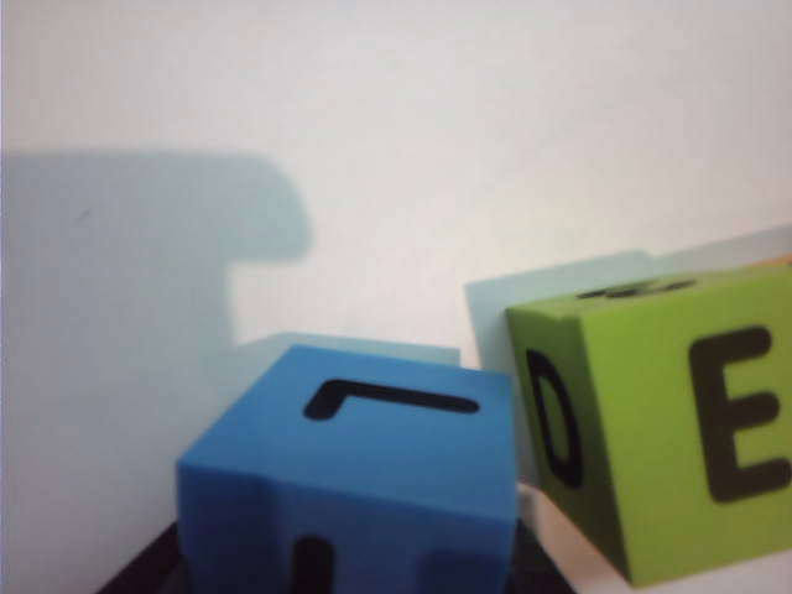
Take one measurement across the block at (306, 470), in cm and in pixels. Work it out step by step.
True span ≈ 4.6 cm
Edges: (177, 470), (515, 470)
Span in pixels = 515 − 177 = 338 px
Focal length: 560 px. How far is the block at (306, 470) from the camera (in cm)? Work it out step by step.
Depth = focal length × true span ÷ span in pixels = 560 × 4.6 ÷ 338 = 7.6 cm
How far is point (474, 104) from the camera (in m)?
0.148
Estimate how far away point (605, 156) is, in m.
0.151
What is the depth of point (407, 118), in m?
0.146
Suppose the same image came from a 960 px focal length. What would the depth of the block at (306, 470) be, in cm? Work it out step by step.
Depth = focal length × true span ÷ span in pixels = 960 × 4.6 ÷ 338 = 13.1 cm
